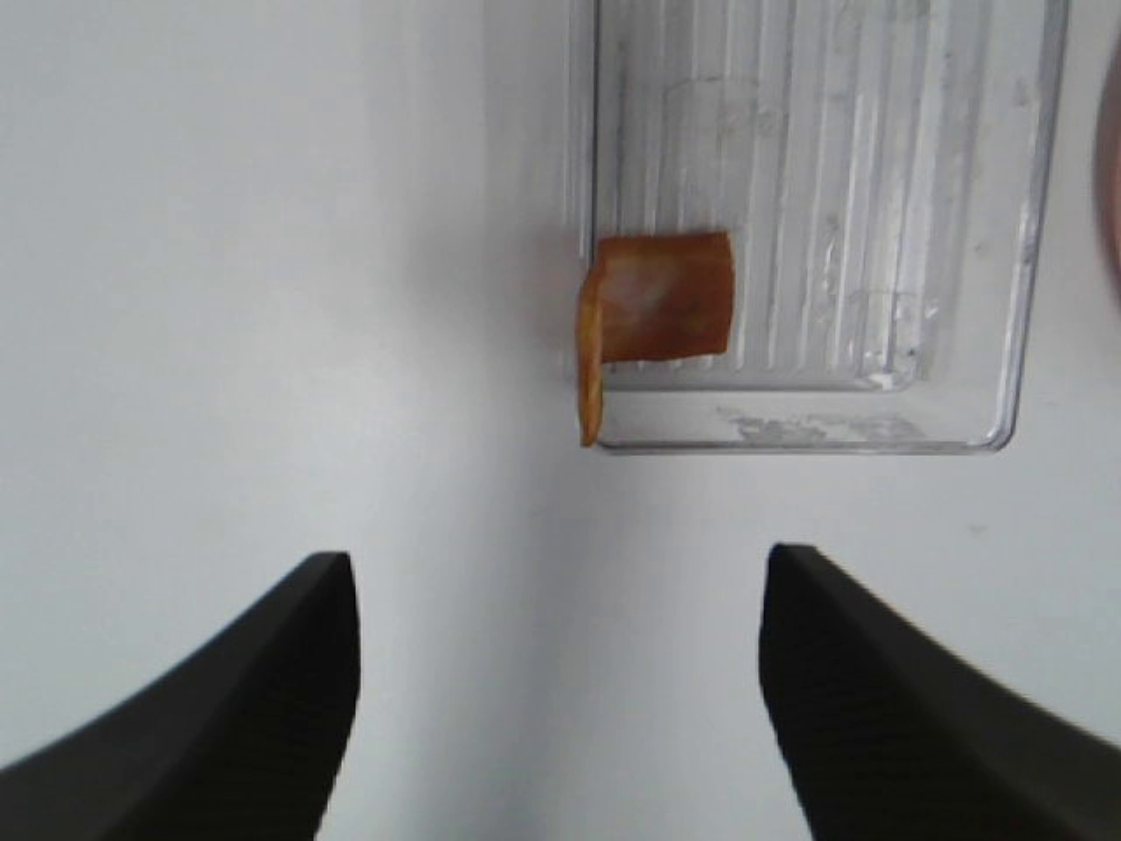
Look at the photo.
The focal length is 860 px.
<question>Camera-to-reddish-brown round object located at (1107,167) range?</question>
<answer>0.303 meters.</answer>
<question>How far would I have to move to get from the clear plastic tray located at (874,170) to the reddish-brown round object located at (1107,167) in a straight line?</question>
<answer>0.085 meters.</answer>
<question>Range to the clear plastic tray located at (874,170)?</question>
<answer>0.293 meters.</answer>
